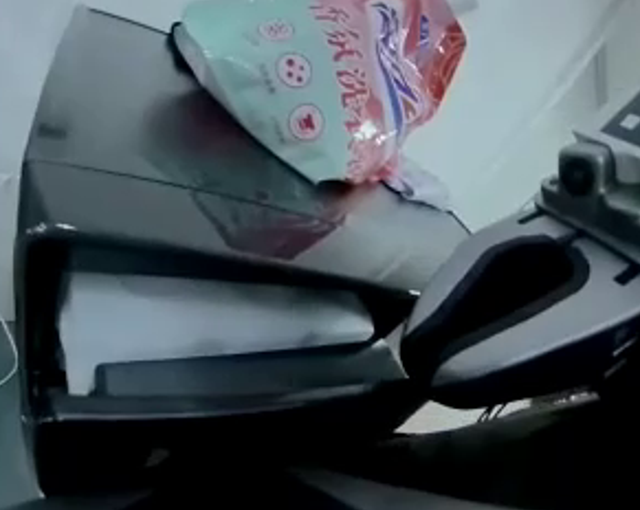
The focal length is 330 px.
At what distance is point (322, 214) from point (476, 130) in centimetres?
171.7

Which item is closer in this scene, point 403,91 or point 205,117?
point 205,117

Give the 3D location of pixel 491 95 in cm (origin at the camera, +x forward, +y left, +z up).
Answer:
(147.0, -80.5, 72.9)

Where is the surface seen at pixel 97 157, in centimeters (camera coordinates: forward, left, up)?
(11.7, 9.0, 4.4)

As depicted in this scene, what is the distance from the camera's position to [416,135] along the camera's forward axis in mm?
1386

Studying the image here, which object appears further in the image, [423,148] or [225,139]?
[423,148]

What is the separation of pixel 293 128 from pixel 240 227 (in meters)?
0.10

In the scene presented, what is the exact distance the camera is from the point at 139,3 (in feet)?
1.80

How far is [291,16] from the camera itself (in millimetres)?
207

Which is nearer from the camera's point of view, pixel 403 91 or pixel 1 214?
pixel 403 91

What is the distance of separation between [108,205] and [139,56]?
225 mm

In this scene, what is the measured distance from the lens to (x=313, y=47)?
0.20 metres

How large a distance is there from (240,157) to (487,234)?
0.14 meters

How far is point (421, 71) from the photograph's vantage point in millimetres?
331

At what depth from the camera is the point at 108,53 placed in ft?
0.69

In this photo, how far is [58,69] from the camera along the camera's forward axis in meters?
0.14

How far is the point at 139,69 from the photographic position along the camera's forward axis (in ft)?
0.71

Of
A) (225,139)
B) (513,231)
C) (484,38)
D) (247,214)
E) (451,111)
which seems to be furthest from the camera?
(451,111)

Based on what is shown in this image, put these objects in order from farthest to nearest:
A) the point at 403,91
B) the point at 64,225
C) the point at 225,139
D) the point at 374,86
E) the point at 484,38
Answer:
1. the point at 484,38
2. the point at 403,91
3. the point at 374,86
4. the point at 225,139
5. the point at 64,225

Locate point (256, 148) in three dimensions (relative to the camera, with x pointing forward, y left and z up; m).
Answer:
(0.217, 0.040, 0.072)

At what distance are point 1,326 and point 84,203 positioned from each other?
0.97 metres

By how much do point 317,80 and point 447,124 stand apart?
1435 mm

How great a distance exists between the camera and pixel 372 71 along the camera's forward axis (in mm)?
235
